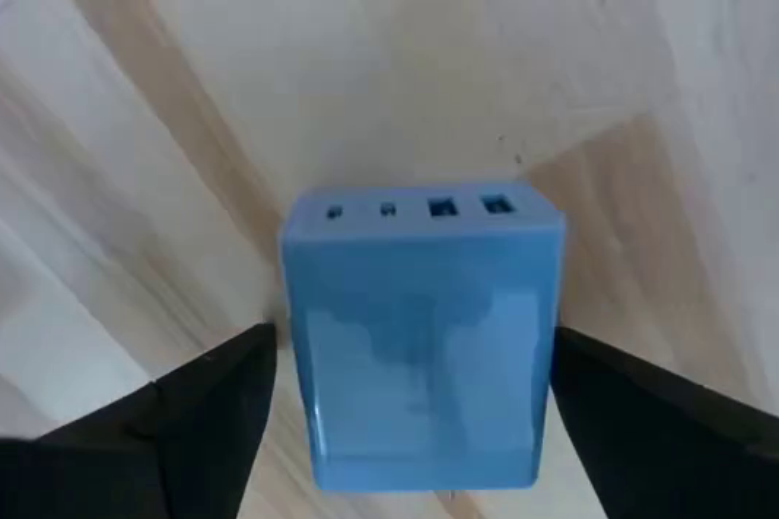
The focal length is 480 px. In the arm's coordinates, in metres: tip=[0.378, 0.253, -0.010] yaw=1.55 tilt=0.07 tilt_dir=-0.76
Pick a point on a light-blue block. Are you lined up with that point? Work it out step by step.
Light-blue block: pixel (419, 343)
Spot straight below the gripper: (414, 347)
Gap right in the image ≈ -0.001 m
Gap up in the image ≈ 0.018 m
Image right, in the arm's axes = (cos(yaw), sin(yaw)) = (cos(1.55), sin(1.55)) = (0.021, 1.000)
Image up, in the arm's axes = (-sin(yaw), cos(yaw)) = (-1.000, 0.021)
Move = gap right × image right + gap up × image up = -0.001 × (0.021, 1.000) + 0.018 × (-1.000, 0.021) = (-0.018, -0.001) m
New position = tip + move = (0.378, 0.253) + (-0.018, -0.001) = (0.360, 0.252) m
Length of the move = √((-0.018)² + (-0.001)²) = 0.018 m
Lined up (within 0.02 m)? 0.018 < 0.02, so yes
